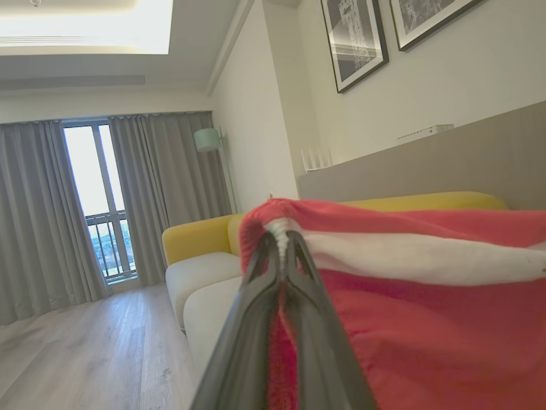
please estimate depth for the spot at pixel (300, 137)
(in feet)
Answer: 6.7 feet
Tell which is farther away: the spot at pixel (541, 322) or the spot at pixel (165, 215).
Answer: the spot at pixel (165, 215)
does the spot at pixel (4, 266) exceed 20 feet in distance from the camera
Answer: no
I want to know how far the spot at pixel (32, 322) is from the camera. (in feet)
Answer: 8.5 feet
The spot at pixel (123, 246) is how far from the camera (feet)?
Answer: 11.1 feet
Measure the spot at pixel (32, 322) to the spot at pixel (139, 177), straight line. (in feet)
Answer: 5.9 feet
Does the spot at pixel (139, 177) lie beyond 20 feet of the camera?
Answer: no
